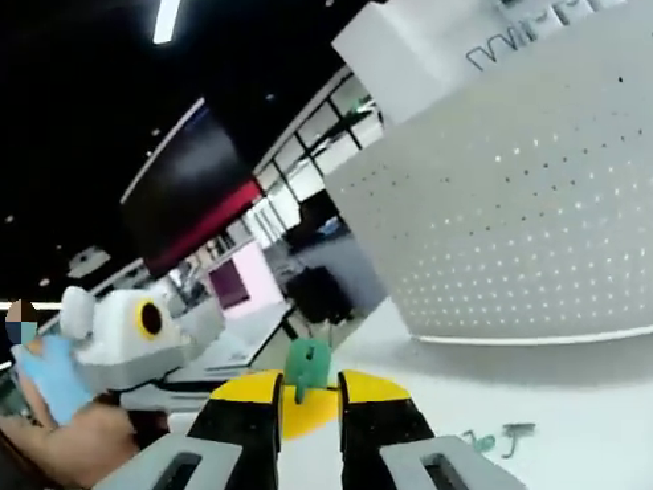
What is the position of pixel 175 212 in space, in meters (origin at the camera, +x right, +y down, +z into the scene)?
(-0.463, -0.100, 0.772)

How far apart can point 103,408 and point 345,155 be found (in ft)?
14.510

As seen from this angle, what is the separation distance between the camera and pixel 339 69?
3281mm

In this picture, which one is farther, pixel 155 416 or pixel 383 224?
pixel 383 224

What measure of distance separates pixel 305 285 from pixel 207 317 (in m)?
2.032

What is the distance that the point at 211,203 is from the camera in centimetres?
72.6

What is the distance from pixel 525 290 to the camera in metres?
0.304

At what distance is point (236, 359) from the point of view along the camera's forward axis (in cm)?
67.8

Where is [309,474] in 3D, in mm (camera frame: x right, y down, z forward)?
(-20, 354, 325)

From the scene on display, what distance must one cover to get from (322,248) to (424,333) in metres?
2.264

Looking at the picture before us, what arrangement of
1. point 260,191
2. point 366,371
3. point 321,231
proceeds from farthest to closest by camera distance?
1. point 321,231
2. point 260,191
3. point 366,371

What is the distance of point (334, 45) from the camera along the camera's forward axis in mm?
2519

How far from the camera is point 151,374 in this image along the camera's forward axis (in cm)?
14.5

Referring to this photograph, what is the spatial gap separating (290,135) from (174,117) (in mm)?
2672

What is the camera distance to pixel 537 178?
0.761 ft

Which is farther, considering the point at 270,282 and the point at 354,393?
the point at 270,282

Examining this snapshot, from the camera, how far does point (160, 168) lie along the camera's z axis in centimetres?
73.5

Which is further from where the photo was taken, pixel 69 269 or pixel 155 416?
pixel 69 269

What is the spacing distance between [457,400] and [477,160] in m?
0.323

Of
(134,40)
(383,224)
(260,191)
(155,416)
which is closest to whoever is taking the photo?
(155,416)

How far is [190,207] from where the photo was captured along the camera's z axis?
2.463ft

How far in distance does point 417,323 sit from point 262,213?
5679mm

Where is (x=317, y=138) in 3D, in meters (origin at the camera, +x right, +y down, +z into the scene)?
(-0.139, -1.769, 4.429)
